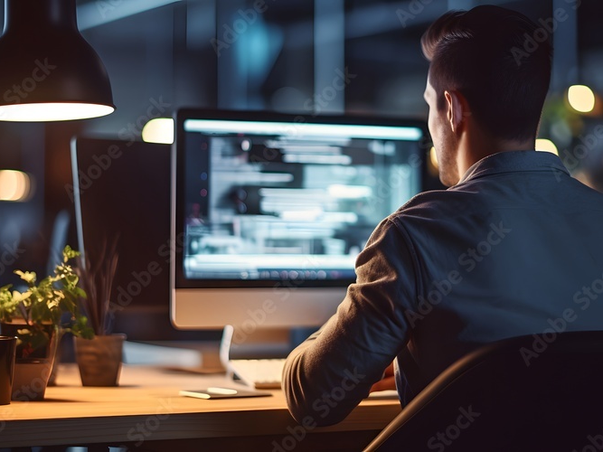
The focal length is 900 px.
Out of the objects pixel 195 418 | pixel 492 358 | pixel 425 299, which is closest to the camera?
pixel 492 358

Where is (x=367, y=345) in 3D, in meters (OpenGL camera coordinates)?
(0.09, -0.16, -1.20)

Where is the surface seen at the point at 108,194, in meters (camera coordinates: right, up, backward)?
(-0.44, 0.07, -2.11)

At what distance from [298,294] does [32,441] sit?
84 centimetres

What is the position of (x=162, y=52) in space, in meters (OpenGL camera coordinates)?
(-1.09, 1.35, -7.14)

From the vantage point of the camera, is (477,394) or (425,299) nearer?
(477,394)

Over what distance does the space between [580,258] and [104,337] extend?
99 centimetres

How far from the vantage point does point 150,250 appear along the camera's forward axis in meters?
2.16

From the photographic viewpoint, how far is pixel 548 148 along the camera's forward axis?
4.25 meters

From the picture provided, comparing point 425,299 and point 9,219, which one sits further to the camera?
point 9,219

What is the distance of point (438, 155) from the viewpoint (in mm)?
1535

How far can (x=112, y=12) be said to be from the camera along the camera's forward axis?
7.14 m

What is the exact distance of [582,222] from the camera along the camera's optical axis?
126cm

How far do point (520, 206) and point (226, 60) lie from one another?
6011 millimetres

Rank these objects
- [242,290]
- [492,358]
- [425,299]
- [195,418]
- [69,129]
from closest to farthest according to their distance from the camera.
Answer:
1. [492,358]
2. [425,299]
3. [195,418]
4. [242,290]
5. [69,129]

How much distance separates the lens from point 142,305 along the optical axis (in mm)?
2175

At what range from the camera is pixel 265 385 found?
5.55ft

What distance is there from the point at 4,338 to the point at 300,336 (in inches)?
32.9

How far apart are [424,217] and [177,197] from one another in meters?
0.86

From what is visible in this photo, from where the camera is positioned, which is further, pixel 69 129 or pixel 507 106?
pixel 69 129

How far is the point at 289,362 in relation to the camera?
1.34m

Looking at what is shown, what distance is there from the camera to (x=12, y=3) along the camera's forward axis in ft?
5.67

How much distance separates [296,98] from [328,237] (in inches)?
187
